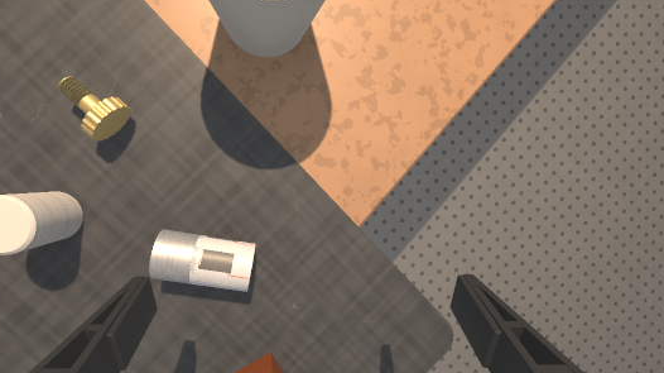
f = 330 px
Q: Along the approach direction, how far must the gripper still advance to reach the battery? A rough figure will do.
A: Approx. 0.05 metres
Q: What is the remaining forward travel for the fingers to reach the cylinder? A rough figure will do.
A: Approx. 0.04 metres
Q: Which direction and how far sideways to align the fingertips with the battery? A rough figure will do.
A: 0.05 metres left
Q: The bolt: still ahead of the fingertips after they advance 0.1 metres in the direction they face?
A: No
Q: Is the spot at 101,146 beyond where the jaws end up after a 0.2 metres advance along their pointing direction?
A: No
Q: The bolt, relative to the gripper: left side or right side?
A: Left
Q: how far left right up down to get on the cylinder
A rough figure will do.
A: 0.12 metres left; 0.01 metres up
